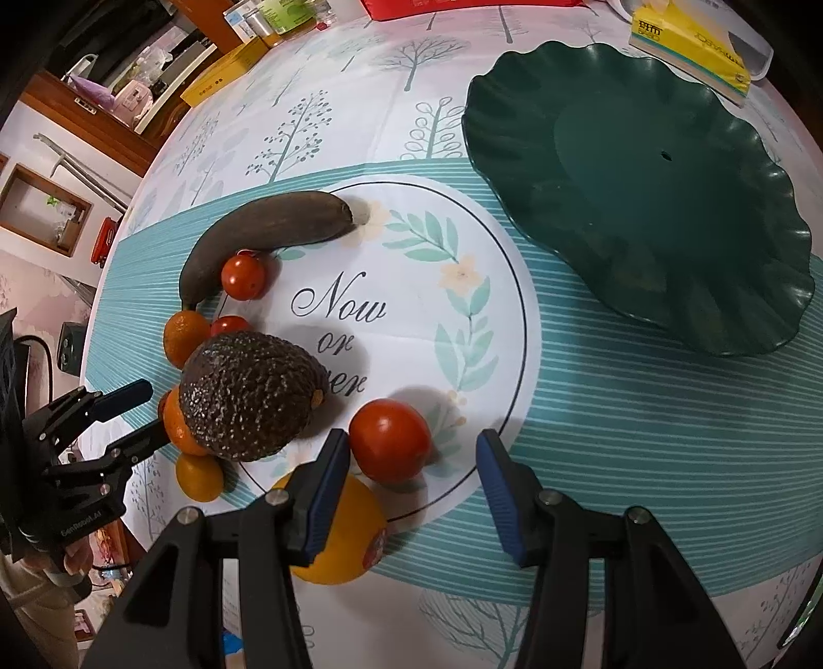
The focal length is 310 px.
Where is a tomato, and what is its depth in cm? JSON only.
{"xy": [390, 440], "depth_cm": 10.8}
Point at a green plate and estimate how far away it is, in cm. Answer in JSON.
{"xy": [643, 180], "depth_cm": 11.5}
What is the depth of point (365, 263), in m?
0.16
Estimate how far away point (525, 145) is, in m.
0.14
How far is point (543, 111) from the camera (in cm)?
13.8
